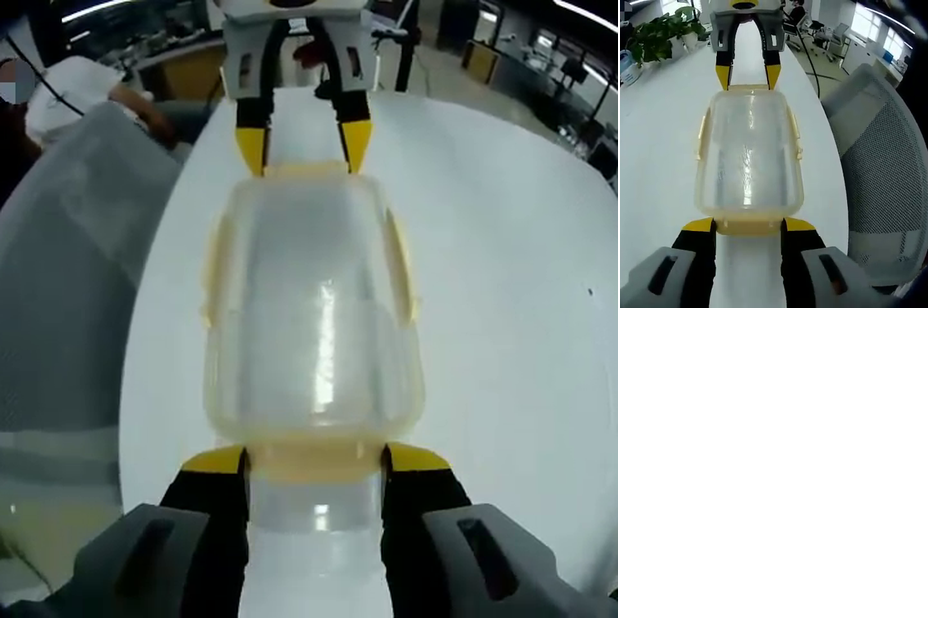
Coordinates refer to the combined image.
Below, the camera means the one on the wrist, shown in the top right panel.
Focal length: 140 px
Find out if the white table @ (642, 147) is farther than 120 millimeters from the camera yes
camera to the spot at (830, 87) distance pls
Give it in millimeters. Close to 1689 millimeters.
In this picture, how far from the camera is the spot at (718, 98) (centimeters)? The spot at (718, 98) sits about 18 centimeters away.
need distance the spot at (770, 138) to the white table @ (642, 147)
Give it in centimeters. Best guess: 30 centimeters.
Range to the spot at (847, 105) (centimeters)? Approximately 29 centimeters.
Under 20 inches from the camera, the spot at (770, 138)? yes
